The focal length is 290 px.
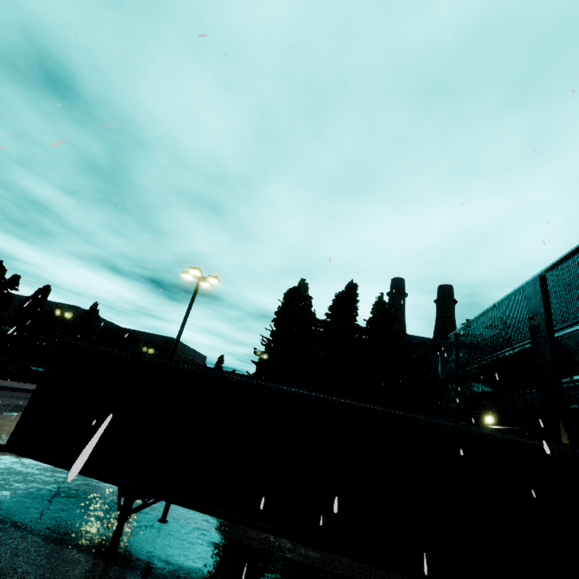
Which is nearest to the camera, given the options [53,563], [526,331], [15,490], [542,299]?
[53,563]

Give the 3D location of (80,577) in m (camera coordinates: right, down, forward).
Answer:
(-3.39, 4.68, 4.70)

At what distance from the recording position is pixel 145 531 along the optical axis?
663cm

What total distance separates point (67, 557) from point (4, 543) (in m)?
1.13

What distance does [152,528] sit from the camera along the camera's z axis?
6.83m

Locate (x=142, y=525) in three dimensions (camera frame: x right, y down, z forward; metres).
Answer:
(-3.50, 5.61, 6.89)

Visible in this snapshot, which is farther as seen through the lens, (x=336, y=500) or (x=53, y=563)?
(x=53, y=563)

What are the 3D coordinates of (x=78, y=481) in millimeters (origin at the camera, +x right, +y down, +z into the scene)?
(-6259, 5696, 8578)

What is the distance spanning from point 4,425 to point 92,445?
16920 millimetres

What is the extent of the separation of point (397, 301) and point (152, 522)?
150 feet

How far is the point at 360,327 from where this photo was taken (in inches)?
853

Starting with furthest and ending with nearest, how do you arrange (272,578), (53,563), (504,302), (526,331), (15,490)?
(504,302), (526,331), (15,490), (272,578), (53,563)

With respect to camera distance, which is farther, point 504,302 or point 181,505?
point 504,302

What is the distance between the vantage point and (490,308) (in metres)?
14.6

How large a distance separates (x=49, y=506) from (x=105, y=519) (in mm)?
1356

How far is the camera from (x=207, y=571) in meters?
5.68

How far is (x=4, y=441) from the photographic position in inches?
396

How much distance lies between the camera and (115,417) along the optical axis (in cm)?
634

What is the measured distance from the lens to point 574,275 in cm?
990

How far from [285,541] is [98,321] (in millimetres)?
80499

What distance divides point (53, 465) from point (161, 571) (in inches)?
121

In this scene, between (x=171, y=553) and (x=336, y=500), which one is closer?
(x=336, y=500)

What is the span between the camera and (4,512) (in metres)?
6.06
